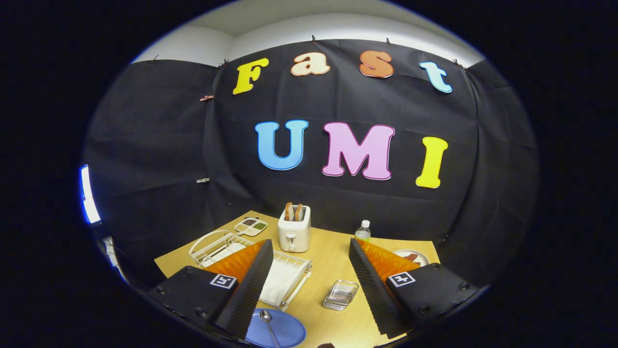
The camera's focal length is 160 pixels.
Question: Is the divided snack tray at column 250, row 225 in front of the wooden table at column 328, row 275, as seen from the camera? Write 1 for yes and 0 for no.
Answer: 0

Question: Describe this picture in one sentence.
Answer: A fisheye view shows two gripper fingers over a light wooden table with a white toaster, a bottle, a blue plate and other items, in front of a black backdrop with colourful letters reading "Fast UMI".

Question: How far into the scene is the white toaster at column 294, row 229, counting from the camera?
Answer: 56.7 cm

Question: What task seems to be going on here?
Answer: Preparing food, perhaps making toast

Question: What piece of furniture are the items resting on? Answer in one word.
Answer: Table

